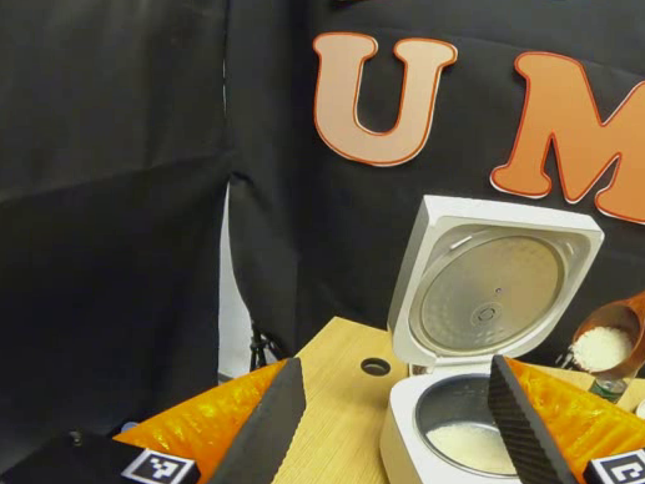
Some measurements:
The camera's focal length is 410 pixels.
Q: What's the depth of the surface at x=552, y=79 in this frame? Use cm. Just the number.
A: 54.9
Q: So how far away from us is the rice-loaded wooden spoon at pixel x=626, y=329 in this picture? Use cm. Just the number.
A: 26.1
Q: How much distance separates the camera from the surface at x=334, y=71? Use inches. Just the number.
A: 29.5
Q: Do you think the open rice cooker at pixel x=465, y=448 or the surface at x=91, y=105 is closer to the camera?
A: open rice cooker at pixel x=465, y=448
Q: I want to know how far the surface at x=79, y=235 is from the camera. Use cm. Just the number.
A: 59.6
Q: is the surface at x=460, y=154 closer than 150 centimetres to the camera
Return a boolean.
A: True
